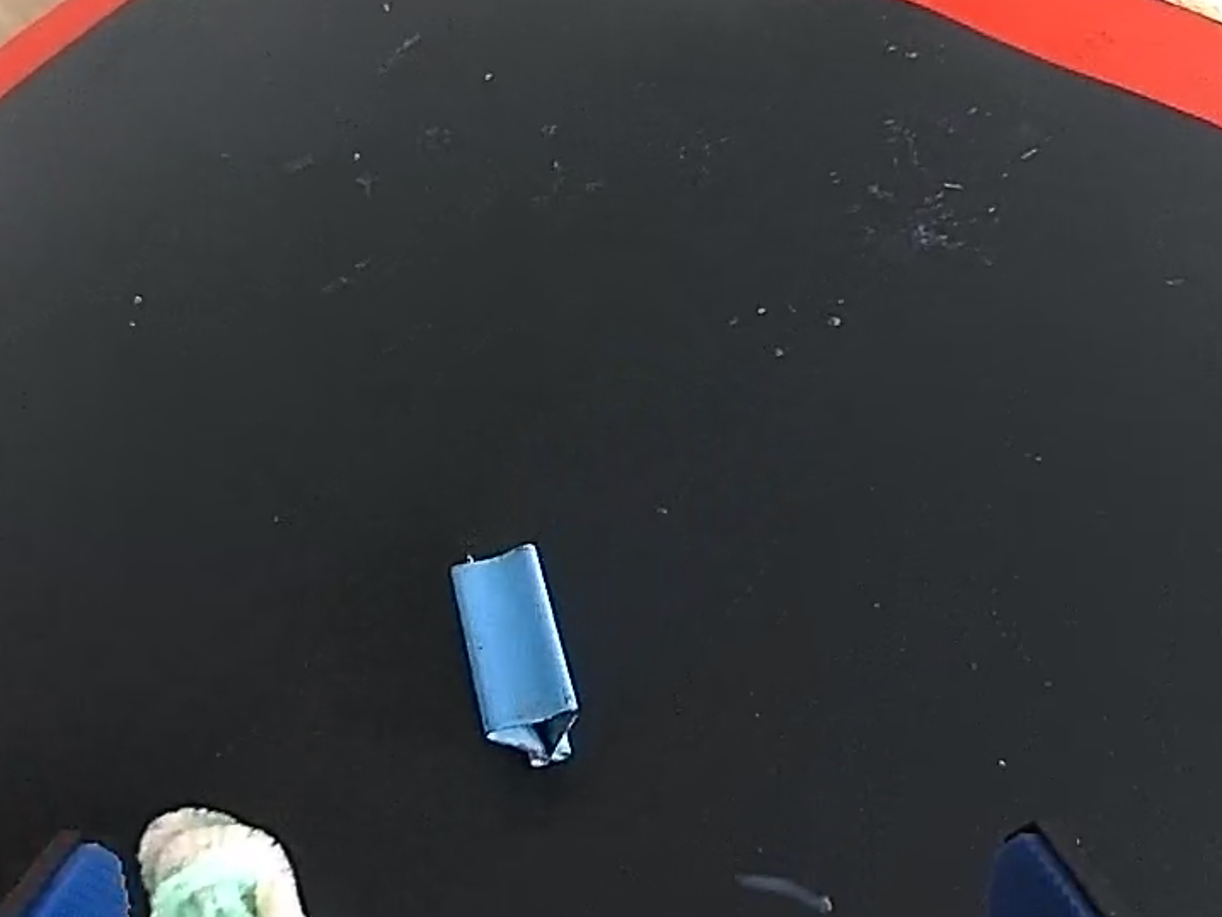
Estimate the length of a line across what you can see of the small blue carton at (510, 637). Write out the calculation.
Physical size: about 3.6 cm
Endpoints: (490, 556), (543, 767)
Size in the image = sqrt((543 - 490)^2 + (767 - 556)^2) = 218 px
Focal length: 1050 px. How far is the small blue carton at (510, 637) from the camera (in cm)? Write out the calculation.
Distance = focal length * physical size / size in the image = 1050 * 3.6 / 218 = 17.3 cm
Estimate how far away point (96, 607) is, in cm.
20.4
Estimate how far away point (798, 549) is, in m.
0.19
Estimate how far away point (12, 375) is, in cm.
24.8
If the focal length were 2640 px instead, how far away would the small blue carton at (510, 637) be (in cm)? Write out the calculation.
Distance = focal length * physical size / size in the image = 2640 * 3.6 / 218 = 43.6 cm
